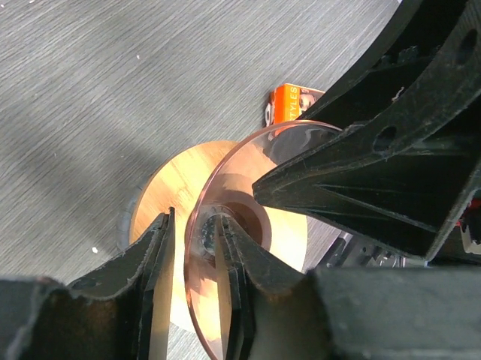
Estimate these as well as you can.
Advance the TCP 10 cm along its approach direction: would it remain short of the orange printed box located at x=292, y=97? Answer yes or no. yes
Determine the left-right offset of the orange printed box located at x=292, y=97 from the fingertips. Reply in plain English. Something like 9.6 cm right.
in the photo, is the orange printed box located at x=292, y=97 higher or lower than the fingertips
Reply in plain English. In the photo, the orange printed box located at x=292, y=97 appears higher than the fingertips.
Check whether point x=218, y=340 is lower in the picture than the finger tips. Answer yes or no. Yes.
